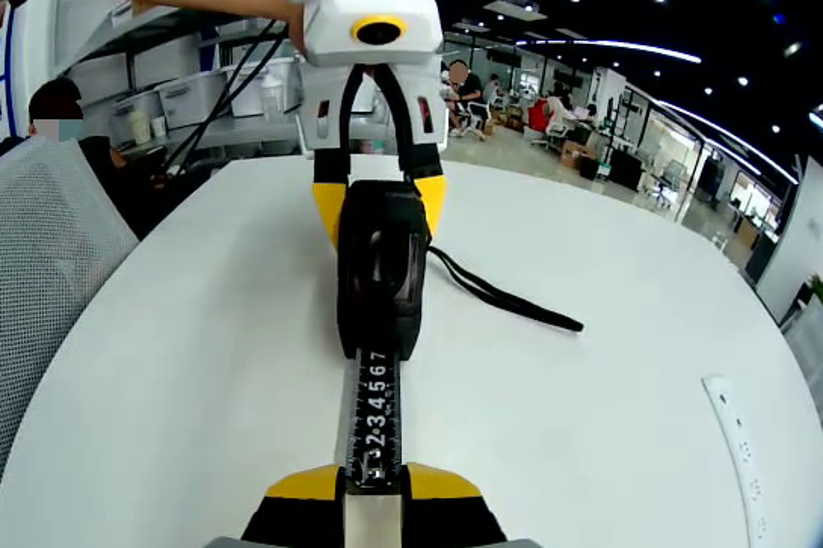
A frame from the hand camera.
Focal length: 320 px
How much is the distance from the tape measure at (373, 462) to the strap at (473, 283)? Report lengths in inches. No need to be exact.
6

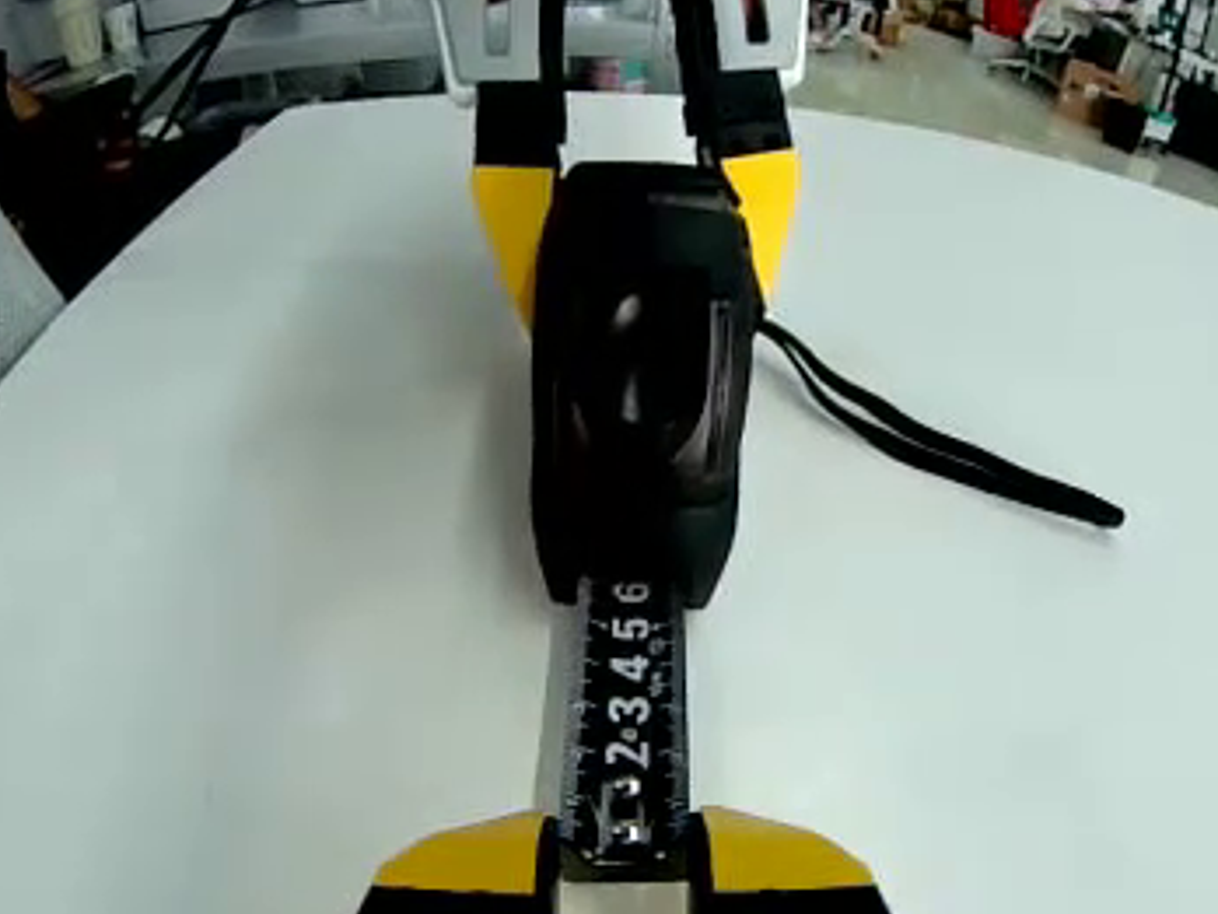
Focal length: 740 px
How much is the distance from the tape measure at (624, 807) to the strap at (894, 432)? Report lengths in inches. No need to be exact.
6

